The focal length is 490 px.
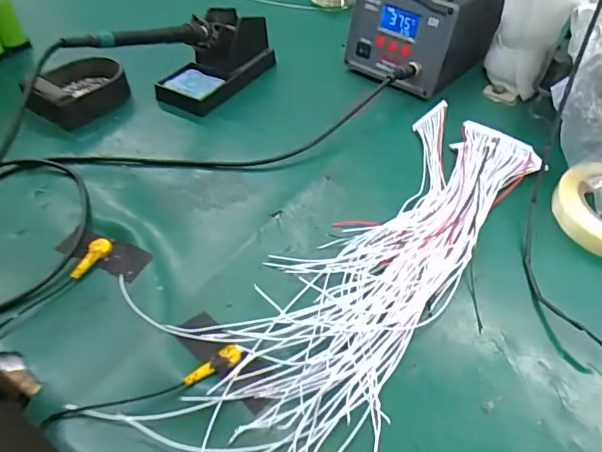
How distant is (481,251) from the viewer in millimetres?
415

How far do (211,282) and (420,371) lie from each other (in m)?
0.177

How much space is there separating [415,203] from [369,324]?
14.5 cm

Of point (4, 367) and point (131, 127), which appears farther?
point (131, 127)

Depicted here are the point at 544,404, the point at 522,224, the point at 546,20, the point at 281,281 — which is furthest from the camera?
the point at 546,20

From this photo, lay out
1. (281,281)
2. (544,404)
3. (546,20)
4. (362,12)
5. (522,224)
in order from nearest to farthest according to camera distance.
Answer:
(544,404) < (281,281) < (522,224) < (546,20) < (362,12)

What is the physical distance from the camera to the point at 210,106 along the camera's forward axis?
57.4 centimetres

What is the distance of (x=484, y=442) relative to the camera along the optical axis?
1.018 feet

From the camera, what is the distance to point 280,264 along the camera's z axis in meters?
0.402

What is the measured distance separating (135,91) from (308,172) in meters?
0.266

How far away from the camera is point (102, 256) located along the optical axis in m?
0.415

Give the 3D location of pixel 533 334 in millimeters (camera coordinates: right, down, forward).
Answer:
(181, 84, 368)

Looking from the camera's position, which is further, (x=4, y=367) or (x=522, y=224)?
(x=522, y=224)

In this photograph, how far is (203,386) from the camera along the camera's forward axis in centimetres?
33.0

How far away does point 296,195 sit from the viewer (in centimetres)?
46.9

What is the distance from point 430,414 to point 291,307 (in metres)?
0.124

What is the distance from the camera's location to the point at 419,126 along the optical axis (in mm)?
529

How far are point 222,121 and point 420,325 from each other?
328 millimetres

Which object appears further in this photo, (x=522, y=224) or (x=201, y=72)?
(x=201, y=72)

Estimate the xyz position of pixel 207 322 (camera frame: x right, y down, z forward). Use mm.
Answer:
(-70, 73, 371)

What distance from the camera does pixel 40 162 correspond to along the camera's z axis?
508 millimetres

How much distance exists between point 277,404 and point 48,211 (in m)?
0.296

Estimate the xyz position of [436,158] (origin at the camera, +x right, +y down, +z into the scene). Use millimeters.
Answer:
(141, -70, 499)
